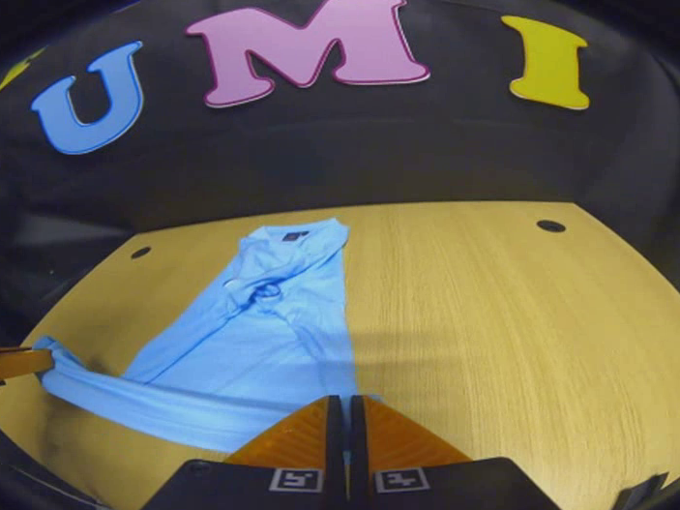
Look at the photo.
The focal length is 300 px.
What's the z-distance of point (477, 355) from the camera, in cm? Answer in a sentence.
Its depth is about 24.2 cm.
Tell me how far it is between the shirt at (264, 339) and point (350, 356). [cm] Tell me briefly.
Approximately 9.8 cm.
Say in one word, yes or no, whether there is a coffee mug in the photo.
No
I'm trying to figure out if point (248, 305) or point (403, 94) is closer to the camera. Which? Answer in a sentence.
The nearer one is point (248, 305).
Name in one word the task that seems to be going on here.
Folding
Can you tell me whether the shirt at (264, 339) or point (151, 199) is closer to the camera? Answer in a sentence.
The shirt at (264, 339) is in front.
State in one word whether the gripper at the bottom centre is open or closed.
Closed
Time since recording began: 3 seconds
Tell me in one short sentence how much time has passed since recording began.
3 seconds have passed since recording began.
